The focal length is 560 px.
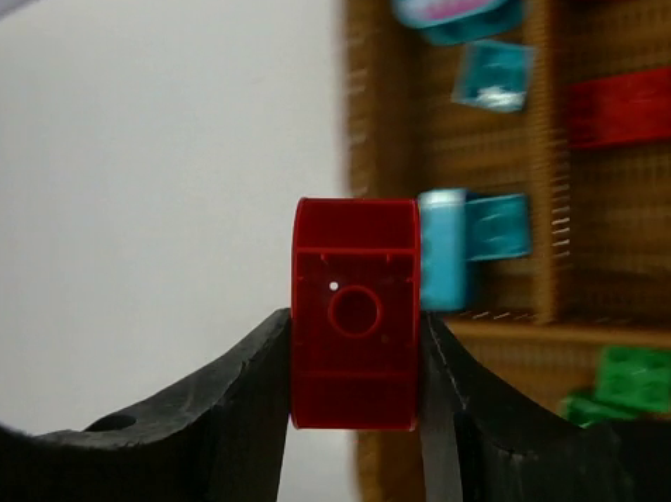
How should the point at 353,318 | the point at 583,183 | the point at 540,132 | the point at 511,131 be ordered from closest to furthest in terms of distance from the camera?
the point at 353,318
the point at 540,132
the point at 583,183
the point at 511,131

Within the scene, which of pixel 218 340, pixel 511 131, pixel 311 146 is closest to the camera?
pixel 511 131

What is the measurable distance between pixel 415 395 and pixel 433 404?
38 mm

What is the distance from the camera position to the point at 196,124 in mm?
443

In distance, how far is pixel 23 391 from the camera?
0.60 metres

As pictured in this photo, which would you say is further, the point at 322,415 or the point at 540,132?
the point at 540,132

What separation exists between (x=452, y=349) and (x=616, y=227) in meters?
0.20

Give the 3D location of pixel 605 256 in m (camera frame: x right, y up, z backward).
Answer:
(0.136, -0.003, -0.269)

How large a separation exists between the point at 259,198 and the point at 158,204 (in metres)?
0.11

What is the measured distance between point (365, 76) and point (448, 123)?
57 mm

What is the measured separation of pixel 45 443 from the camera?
4.3 cm

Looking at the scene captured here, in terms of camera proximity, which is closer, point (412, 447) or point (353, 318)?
point (353, 318)

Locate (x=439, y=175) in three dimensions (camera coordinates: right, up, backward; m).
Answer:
(0.061, 0.044, -0.317)

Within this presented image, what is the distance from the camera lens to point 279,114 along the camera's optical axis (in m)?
0.40

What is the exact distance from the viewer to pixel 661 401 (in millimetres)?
239

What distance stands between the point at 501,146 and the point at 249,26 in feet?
0.72

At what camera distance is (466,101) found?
28.8 cm

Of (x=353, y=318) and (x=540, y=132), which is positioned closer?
(x=353, y=318)

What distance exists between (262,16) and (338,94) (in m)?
0.09

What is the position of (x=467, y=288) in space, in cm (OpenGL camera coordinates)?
(7.0, -2.0, -28.7)

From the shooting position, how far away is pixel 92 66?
51.8 cm

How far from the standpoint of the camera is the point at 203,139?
439mm

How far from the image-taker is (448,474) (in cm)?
7.9
